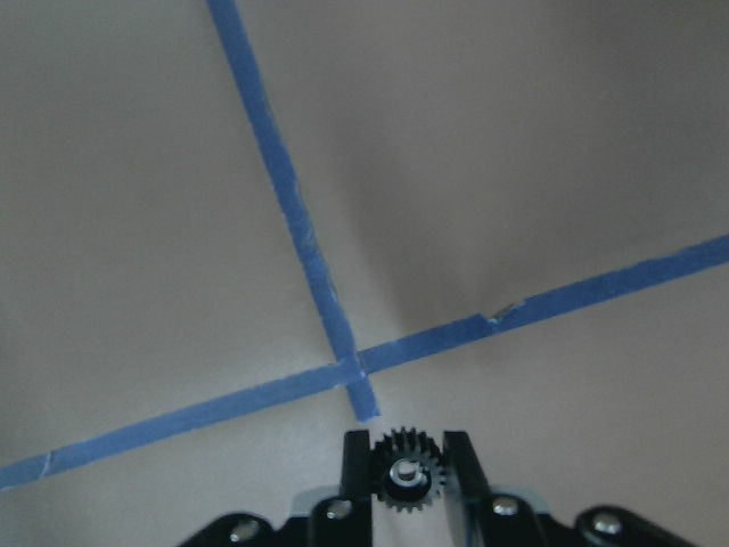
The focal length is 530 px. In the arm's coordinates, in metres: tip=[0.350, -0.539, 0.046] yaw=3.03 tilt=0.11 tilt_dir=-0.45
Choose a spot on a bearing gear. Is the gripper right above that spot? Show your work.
Bearing gear: at (404, 480)
Spot straight below the gripper: (407, 467)
Offset right in the picture ≈ 0.000 m
Offset up in the picture ≈ 0.000 m
Picture right, in the arm's axes = (cos(yaw), sin(yaw)) = (cos(3.03), sin(3.03)) = (-0.994, 0.111)
Picture up, in the arm's axes = (-sin(yaw), cos(yaw)) = (-0.111, -0.994)
Move = offset right · picture right + offset up · picture up = 0.000 · (-0.994, 0.111) + 0.000 · (-0.111, -0.994) = (0.000, 0.000) m
New position = tip + move = (0.350, -0.539) + (0.000, 0.000) = (0.350, -0.539) m
Distance to move = √(0.000² + 0.000²) = 0.000 m
Lined up (within 0.02 m)? 0.000 < 0.02, so yes
